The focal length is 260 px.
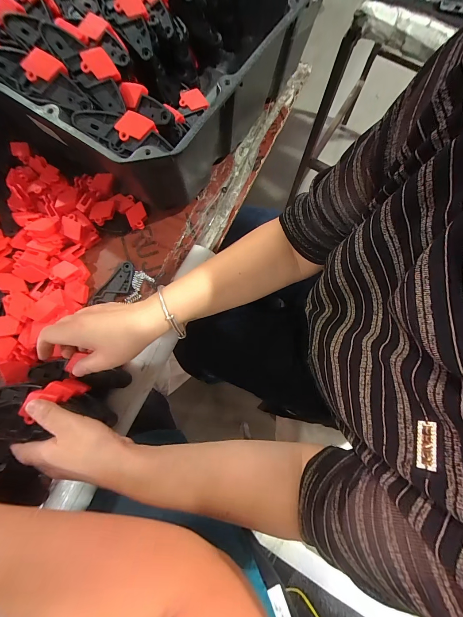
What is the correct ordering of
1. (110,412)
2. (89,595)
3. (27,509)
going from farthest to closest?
(110,412), (27,509), (89,595)

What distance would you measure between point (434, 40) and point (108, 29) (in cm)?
59.2

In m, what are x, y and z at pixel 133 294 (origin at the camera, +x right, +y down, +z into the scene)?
(-0.144, -0.021, 0.390)

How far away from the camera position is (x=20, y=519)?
208mm

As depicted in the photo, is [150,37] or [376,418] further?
[150,37]

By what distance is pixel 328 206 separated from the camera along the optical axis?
0.840 feet

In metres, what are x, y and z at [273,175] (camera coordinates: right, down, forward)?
(0.204, -0.641, 1.276)

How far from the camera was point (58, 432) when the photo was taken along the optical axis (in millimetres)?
254

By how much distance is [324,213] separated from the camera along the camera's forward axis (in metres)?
0.261

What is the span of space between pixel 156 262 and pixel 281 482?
32.6cm

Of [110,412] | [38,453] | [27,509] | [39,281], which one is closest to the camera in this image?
[27,509]

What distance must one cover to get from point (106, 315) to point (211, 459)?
0.189 m

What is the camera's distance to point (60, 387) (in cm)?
31.2

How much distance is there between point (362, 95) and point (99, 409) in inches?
60.06

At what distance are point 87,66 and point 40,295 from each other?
0.945ft

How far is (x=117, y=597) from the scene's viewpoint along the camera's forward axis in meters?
0.167

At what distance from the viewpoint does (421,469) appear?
0.157 meters

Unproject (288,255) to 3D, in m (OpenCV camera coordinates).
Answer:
(0.068, -0.063, 0.314)

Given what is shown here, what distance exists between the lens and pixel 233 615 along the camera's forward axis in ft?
0.557

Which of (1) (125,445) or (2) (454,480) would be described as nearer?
(2) (454,480)

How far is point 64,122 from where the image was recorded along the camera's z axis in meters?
0.283

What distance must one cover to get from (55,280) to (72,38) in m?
0.292

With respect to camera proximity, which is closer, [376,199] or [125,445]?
[376,199]
